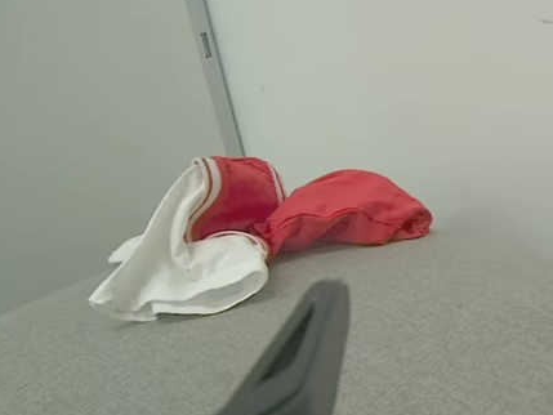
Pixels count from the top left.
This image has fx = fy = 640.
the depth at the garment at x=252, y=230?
Around 55.4 centimetres.
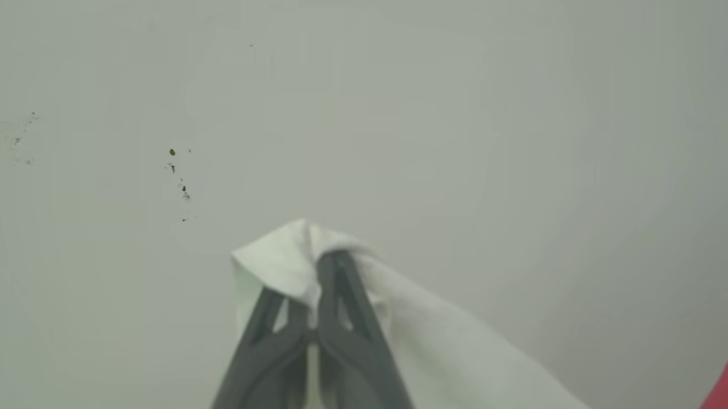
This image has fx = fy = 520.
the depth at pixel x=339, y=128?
Around 40.2 centimetres.
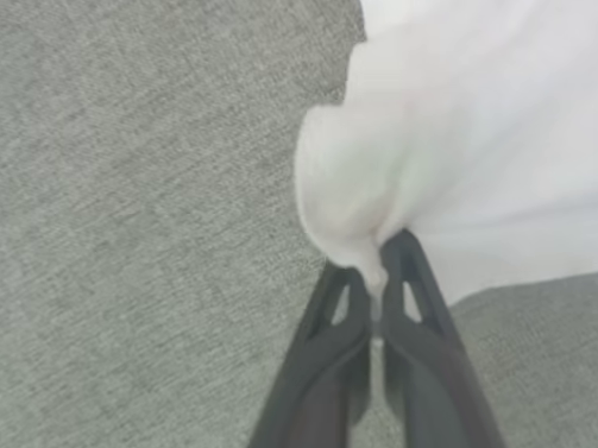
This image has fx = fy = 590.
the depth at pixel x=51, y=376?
Around 17.1 centimetres.
